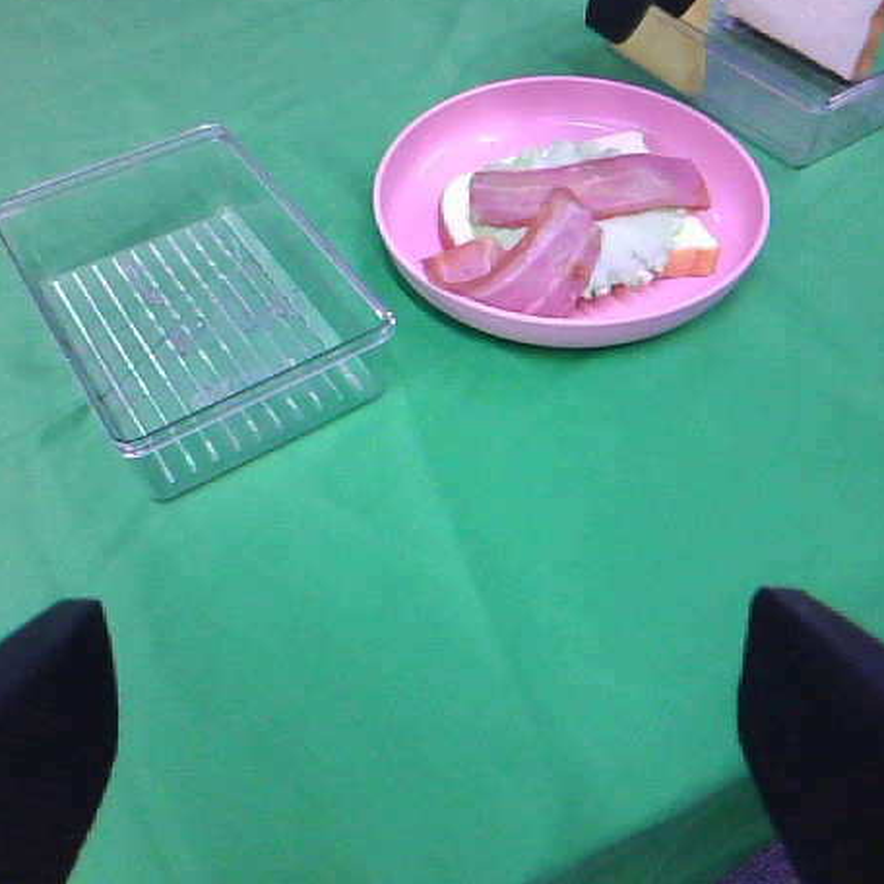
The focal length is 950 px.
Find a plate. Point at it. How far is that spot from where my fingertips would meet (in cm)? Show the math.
Where the fingertips would meet: at (423, 660), depth ≈ 12.1 cm
Plate: at (487, 123), depth ≈ 57.6 cm
Ahead = object depth − fingertip depth = 57.6 − 12.1 = 45.5 cm
Right of the fingertips ≈ 3.8 cm
Down from the fingertips ≈ -20.4 cm
Straight-line distance = √(ahead² + right² + down²) = √(45.5² + 3.8² + (-20.4)²) = 50.0 cm
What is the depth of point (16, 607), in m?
0.397
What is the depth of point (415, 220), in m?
0.533
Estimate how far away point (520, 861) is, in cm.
33.2
